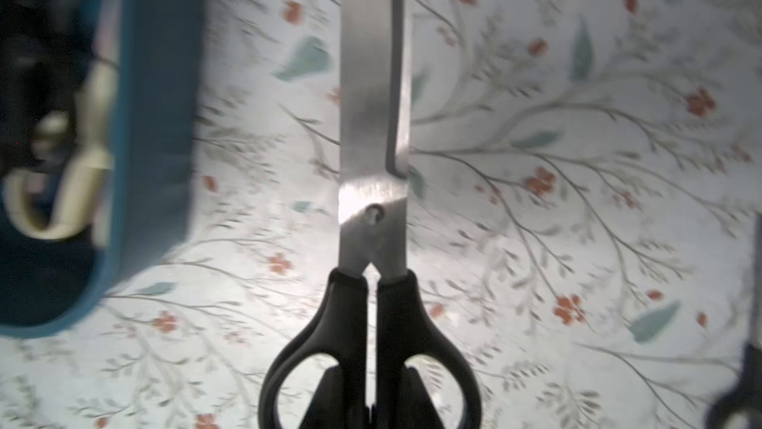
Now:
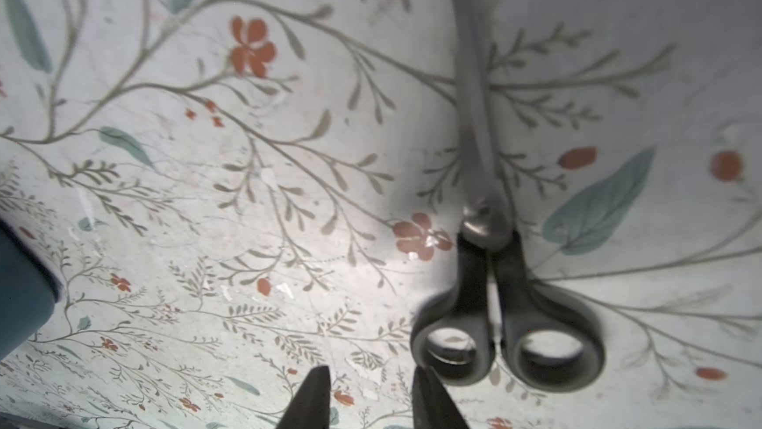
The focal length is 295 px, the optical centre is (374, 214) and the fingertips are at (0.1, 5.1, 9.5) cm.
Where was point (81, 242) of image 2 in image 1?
[275, 216]
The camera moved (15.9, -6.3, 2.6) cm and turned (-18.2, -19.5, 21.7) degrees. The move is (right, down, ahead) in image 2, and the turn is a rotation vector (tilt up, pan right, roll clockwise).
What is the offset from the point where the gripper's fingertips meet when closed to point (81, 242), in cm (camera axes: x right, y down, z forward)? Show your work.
Match in image 1: (275, 216)
Lens distortion: small
With the camera's turn undone = (275, 216) rotated by (18.2, 19.5, -21.7) degrees = (366, 141)
Shift in x = 366 - 81 = 285 px
Pixels from centre = 366 - 374 = -8 px
Depth = (focal length × move right - pixels from centre × move ahead) / shift = (295 × 15.9 - (-8) × 2.6) / 285 = (4690.5 - (-20.8)) / 285 = 4711.3 / 285 = 16.5 cm
Right of the camera = (x - centre x) × depth / focal length = (81 - 374) × 16.5 / 295 = -16.4 cm
Down from the camera = (y - centre y) × depth / focal length = (242 - 214) × 16.5 / 295 = 1.6 cm
From the fingertips = (right, down, depth) - fingertips = (-16.4, 1.6, 16.5) - (0.1, 5.1, 9.5) = (-16.5, -3.5, 7.0) cm
If I closed now, would that point be between the fingertips? no
